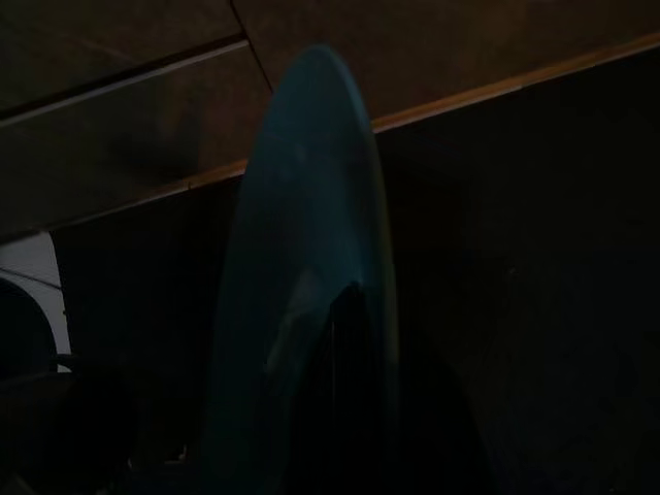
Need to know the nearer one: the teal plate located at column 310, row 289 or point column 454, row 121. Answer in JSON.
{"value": "teal plate located at column 310, row 289"}
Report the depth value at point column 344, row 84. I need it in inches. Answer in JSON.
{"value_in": 3.8}
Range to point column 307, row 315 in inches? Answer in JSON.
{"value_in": 6.3}
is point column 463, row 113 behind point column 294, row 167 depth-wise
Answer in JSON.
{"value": true}
